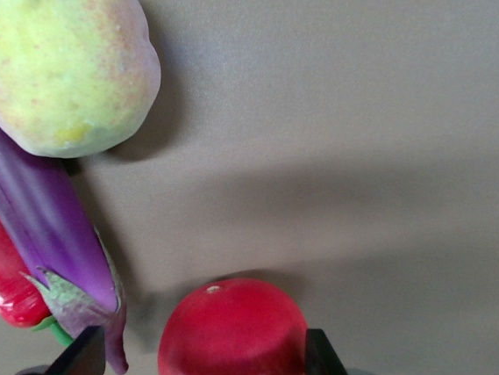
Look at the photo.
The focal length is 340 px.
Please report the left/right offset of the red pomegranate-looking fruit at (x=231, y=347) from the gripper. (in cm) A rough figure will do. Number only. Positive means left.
-1
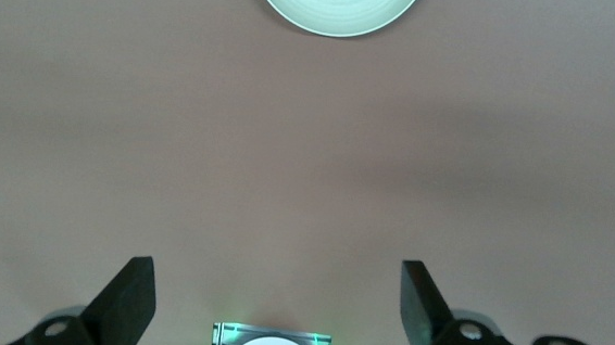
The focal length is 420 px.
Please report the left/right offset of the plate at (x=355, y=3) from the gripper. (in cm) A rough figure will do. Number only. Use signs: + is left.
-7
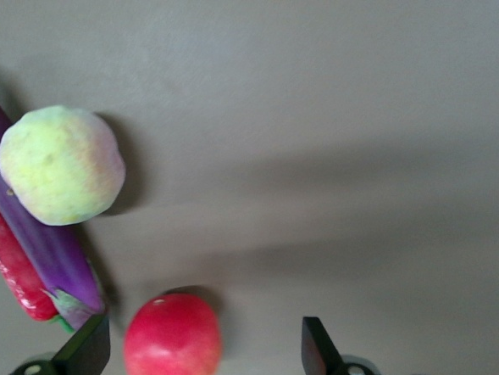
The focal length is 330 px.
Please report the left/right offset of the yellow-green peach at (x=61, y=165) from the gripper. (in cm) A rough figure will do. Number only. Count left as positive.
9
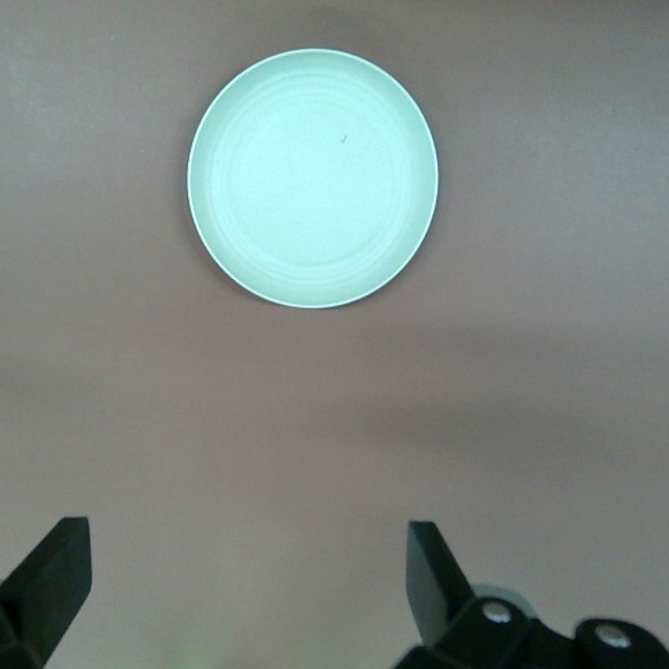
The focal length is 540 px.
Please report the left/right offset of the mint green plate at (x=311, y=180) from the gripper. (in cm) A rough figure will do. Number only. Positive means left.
-3
